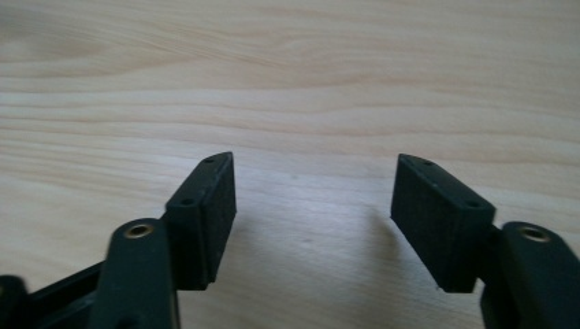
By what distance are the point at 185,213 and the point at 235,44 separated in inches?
5.11

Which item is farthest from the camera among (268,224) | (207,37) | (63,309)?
(207,37)

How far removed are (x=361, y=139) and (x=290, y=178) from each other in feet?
0.131

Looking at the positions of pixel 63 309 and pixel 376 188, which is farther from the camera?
pixel 376 188

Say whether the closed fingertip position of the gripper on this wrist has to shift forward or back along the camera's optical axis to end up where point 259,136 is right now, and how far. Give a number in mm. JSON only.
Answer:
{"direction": "forward", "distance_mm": 30}

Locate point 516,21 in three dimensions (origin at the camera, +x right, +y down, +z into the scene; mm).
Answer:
(144, -90, 187)

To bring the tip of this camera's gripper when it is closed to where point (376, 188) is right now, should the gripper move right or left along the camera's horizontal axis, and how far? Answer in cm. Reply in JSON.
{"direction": "right", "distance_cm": 2.9}

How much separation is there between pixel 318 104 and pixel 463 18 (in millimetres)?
119

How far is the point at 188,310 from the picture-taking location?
107 mm

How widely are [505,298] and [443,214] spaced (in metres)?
0.021

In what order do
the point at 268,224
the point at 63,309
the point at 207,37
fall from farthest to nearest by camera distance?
the point at 207,37
the point at 268,224
the point at 63,309

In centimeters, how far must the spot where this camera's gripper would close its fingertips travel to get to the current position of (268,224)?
2.7

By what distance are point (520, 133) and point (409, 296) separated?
0.331ft

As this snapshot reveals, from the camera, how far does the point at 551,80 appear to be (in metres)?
0.163

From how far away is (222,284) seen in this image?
0.364 feet

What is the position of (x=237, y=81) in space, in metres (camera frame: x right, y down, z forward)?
(-0.028, -0.044, 0.158)

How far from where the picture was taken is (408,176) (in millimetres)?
90

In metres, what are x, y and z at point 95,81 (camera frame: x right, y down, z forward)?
(-0.103, -0.044, 0.157)

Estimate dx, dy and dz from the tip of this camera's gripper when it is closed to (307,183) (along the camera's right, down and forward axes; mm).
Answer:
(-1, 2, 19)

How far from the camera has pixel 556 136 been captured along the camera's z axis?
145mm

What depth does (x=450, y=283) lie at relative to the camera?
7.3 cm

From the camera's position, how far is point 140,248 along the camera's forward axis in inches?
2.37

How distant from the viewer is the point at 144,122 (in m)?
0.144

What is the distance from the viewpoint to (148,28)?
0.177m

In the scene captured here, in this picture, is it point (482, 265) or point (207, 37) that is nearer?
point (482, 265)

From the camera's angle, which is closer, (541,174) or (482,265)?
(482,265)

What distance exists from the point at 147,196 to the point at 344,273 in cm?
8.7
